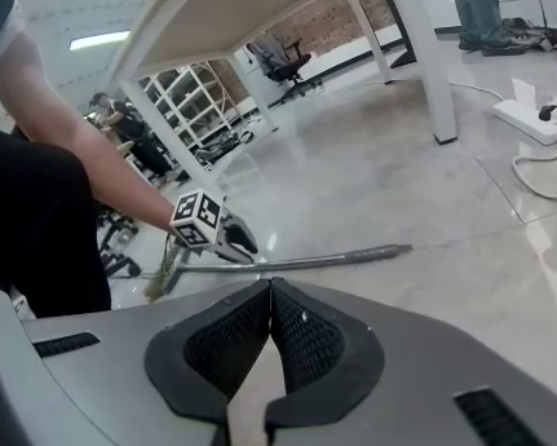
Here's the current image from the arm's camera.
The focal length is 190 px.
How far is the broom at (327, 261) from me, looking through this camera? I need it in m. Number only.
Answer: 0.384
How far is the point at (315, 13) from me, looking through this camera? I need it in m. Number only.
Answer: 1.728
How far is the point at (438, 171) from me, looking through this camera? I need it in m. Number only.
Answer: 0.369
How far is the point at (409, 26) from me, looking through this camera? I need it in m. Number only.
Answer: 0.242
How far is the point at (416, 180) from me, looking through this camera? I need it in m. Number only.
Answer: 0.392
